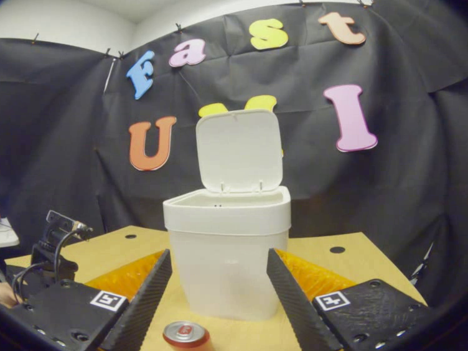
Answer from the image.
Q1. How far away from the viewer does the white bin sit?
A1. Approximately 25.4 cm.

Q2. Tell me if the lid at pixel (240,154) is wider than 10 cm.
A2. Yep.

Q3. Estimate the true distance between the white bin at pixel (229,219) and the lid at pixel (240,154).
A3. Approximately 22.0 cm.

